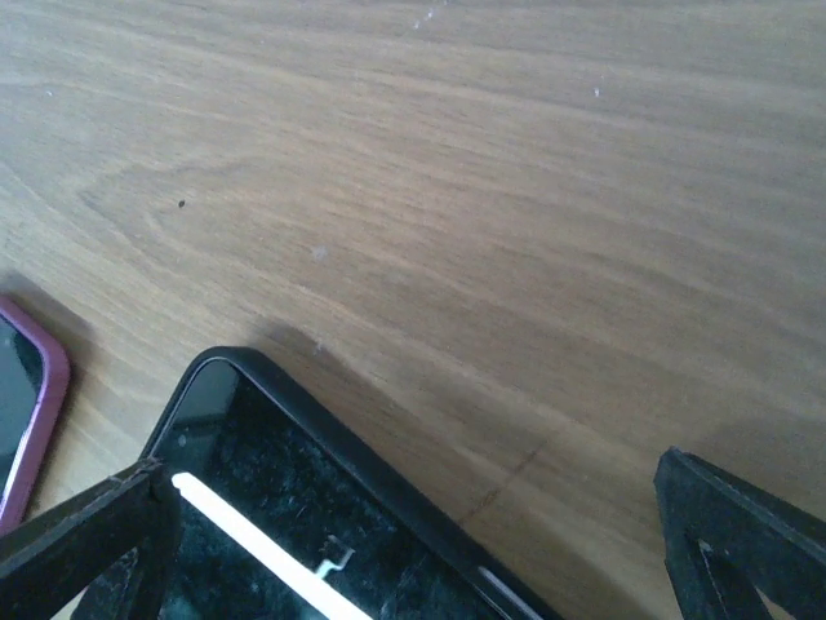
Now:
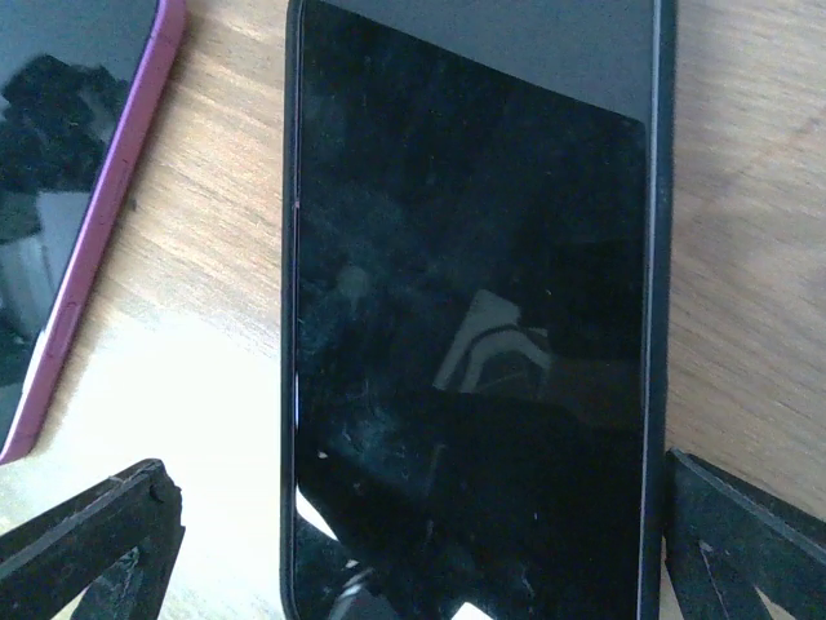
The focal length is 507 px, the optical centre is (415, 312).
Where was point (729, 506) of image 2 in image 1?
on the gripper
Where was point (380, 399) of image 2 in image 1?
out of view
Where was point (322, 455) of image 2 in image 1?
out of view
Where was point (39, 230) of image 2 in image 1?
out of view
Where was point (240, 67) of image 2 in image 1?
[106, 413]
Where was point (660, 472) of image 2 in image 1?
on the gripper
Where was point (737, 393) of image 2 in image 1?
out of view
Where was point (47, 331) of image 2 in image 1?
out of view
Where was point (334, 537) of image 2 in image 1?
out of view
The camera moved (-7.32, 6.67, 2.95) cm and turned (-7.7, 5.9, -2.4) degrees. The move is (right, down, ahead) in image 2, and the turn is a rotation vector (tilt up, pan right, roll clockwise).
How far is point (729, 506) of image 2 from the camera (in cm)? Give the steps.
Same point in image 1: it moves with the camera, so can't triangulate
Depth ≈ 7.3 cm
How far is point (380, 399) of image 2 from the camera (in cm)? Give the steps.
Same point in image 1: out of view, so can't triangulate
Depth ≈ 10.8 cm
